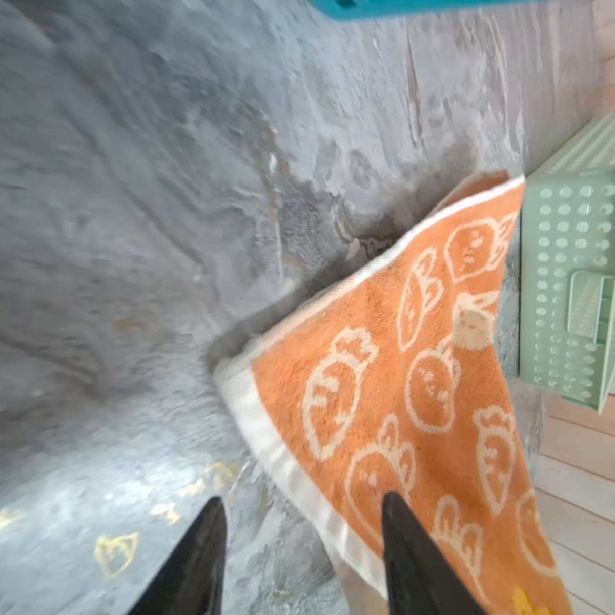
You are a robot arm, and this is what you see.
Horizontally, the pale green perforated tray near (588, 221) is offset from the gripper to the right.
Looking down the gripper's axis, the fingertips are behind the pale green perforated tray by 9.7 inches.
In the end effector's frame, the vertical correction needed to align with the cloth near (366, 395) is 1.2 inches down.
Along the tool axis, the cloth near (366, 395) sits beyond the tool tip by 3.3 inches.
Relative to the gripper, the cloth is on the right.
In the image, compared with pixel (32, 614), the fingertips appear higher.
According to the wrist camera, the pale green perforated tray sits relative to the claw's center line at 0.8 inches up.
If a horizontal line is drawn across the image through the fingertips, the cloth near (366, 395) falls above it.
